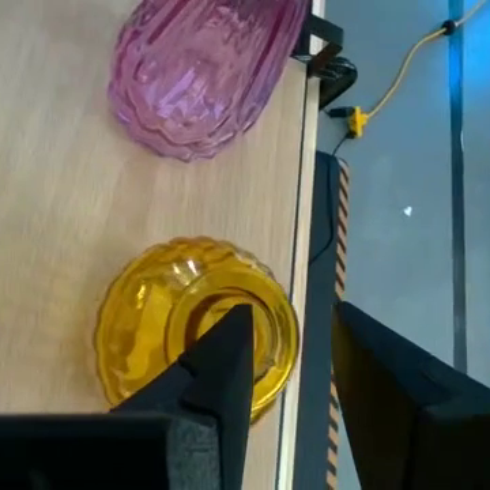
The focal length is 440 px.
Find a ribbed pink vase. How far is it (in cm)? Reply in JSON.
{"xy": [203, 48], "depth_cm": 16.3}
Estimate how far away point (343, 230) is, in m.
1.497
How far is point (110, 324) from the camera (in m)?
0.163
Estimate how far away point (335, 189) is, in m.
1.504
